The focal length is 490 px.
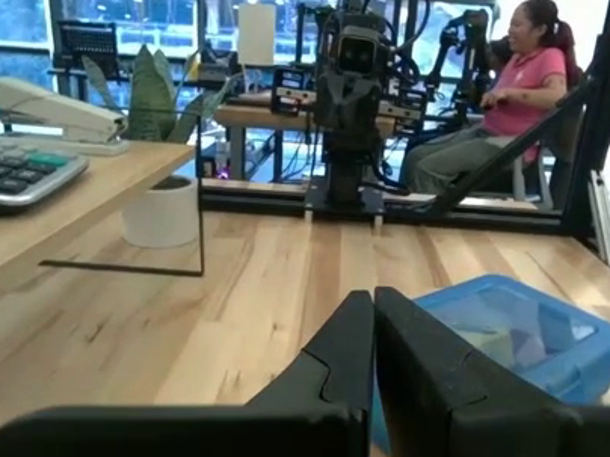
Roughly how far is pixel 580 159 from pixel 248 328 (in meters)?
0.561

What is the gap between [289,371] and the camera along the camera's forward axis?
0.068 m

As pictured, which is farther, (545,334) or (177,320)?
(177,320)

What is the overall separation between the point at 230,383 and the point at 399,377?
1.065ft

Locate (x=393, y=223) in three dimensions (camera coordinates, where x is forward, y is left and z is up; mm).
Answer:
(760, -139, 7)

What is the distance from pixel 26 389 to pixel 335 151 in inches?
19.59

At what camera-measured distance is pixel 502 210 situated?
31.27 inches

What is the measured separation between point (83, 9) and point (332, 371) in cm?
473.0

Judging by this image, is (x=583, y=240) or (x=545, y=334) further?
(x=583, y=240)

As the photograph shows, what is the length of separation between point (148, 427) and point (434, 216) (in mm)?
755

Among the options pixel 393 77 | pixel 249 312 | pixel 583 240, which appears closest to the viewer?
pixel 249 312

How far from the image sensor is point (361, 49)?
572 mm

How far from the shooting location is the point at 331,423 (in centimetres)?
3.5

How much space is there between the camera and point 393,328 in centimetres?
8.5

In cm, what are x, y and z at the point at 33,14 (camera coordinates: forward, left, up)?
(407.7, 222.6, 176.6)

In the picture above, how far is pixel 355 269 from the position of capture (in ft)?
1.963

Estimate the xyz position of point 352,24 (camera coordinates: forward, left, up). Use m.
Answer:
(0.593, -0.059, 0.249)

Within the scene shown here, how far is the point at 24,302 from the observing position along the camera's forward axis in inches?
19.04

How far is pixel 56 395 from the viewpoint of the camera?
361 millimetres

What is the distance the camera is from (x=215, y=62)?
4079 mm

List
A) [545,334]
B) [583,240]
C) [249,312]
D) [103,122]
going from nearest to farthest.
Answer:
1. [545,334]
2. [103,122]
3. [249,312]
4. [583,240]

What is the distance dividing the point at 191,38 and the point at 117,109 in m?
3.860
